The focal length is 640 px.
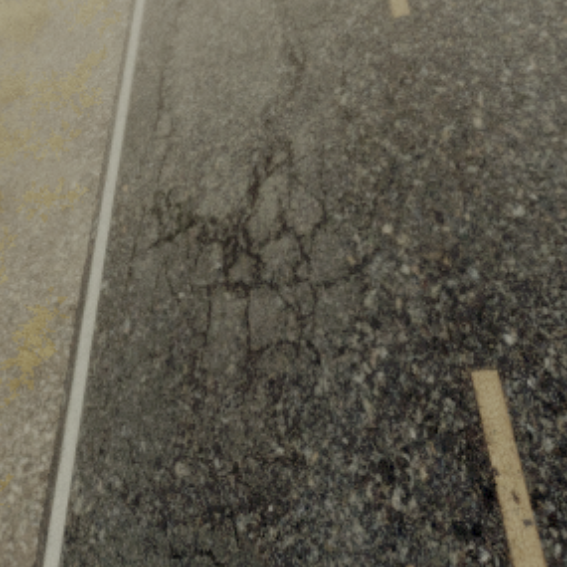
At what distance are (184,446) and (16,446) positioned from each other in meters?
1.97

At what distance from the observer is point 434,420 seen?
5192 mm

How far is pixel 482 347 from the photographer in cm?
533

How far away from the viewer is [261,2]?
8073 mm

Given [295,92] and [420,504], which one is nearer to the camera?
[420,504]

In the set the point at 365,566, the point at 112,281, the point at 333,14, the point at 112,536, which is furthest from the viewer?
the point at 333,14

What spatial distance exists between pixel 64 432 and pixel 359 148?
13.2 feet

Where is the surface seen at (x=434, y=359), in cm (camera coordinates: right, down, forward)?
(109, 52, 539)

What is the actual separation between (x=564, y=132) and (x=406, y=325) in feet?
7.28

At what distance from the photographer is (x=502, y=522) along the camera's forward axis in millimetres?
4809

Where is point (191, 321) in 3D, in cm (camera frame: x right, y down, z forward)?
(-92, 34, 620)

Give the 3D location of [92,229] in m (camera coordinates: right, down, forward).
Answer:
(-2.30, -0.65, 7.33)

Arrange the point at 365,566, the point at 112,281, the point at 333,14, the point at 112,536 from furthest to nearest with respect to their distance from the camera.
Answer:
1. the point at 333,14
2. the point at 112,281
3. the point at 112,536
4. the point at 365,566

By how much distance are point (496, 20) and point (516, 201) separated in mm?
2229

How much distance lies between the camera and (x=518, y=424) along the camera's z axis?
504 cm

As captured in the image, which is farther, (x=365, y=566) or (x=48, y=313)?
(x=48, y=313)

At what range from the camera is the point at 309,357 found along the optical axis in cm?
568

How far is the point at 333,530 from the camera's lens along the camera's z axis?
5047mm

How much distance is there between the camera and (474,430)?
5.09 meters

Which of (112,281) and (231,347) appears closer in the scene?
(231,347)

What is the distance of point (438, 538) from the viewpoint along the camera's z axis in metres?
4.86

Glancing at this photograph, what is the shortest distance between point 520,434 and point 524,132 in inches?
104

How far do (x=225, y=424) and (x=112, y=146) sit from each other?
4011 mm
